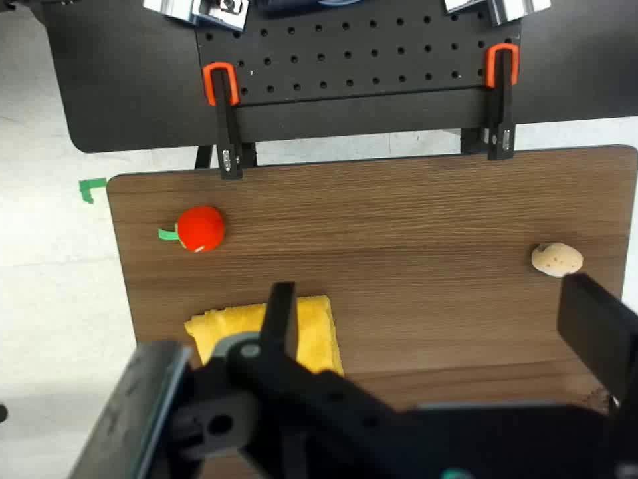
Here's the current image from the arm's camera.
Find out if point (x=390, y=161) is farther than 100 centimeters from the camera no
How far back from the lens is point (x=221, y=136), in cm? 45 centimeters
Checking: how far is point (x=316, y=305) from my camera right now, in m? 0.60 meters
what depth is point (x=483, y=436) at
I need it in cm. 8 centimeters
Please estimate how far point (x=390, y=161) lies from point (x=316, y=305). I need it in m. 0.19 meters
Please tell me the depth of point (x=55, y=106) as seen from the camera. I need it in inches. 48 inches
